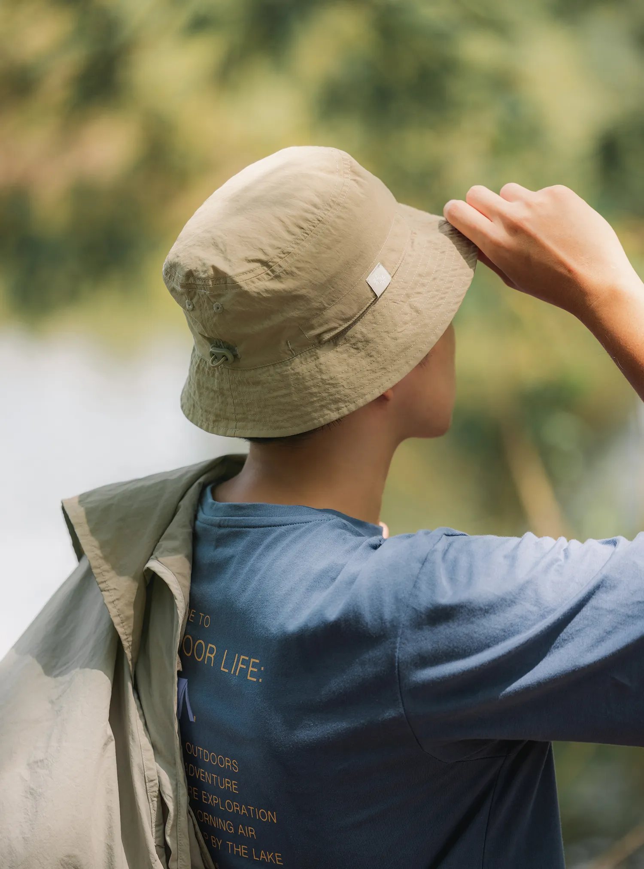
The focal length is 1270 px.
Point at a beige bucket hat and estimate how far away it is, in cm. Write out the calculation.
Position in the image: (309, 293)
Edge pixels: (182, 395), (416, 210)
Apparent size = √((416 - 182)² + (395 - 210)²) = 298 px
Real size ≈ 25.5 cm
Distance from the camera = focal length × real size / apparent size = 1270 × 25.5 / 298 = 108.7 cm
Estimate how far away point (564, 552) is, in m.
0.95
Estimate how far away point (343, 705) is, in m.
0.98
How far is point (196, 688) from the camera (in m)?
1.07
